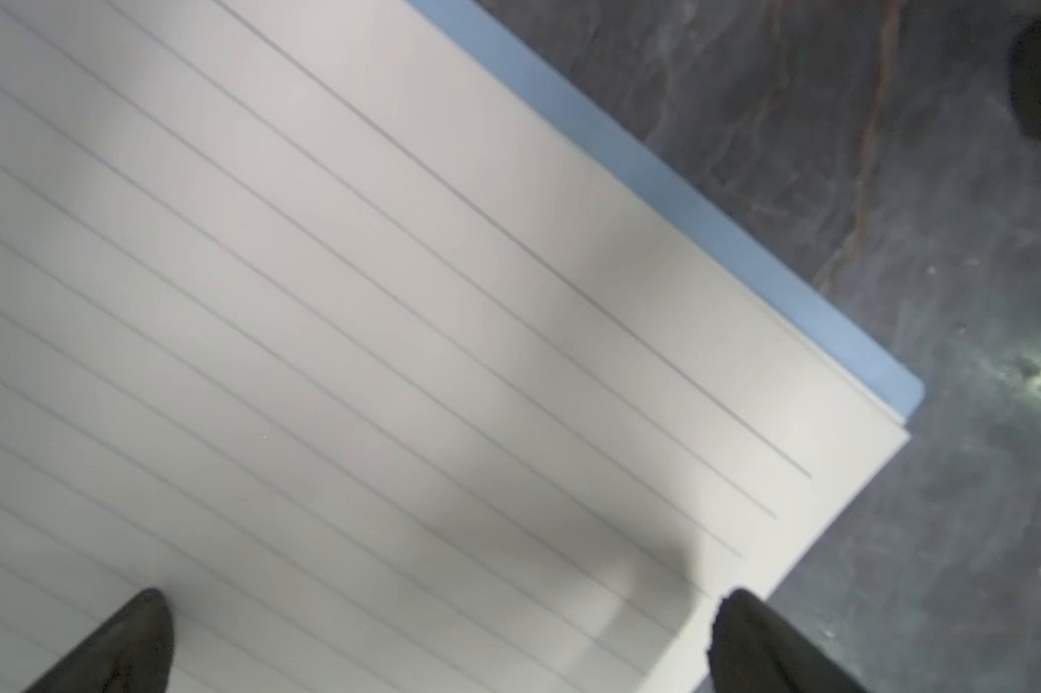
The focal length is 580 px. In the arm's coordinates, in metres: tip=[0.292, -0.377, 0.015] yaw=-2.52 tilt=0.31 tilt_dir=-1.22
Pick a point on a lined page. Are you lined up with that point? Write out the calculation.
Lined page: at (146, 282)
Going straight down, the gripper lands at: (445, 582)
Offset right in the image ≈ -0.046 m
Offset up in the image ≈ 0.050 m
Image right, in the arm's axes = (cos(yaw), sin(yaw)) = (cos(-2.52), sin(-2.52)) = (-0.813, -0.582)
Image up, in the arm's axes = (-sin(yaw), cos(yaw)) = (0.582, -0.813)
Move = offset right × image right + offset up × image up = -0.046 × (-0.813, -0.582) + 0.050 × (0.582, -0.813) = (0.066, -0.014) m
New position = tip + move = (0.292, -0.377) + (0.066, -0.014) = (0.358, -0.391) m
Length of the move = √(0.066² + (-0.014)²) = 0.067 m
Lined up (within 0.02 m)? 0.067 ≥ 0.02, so no
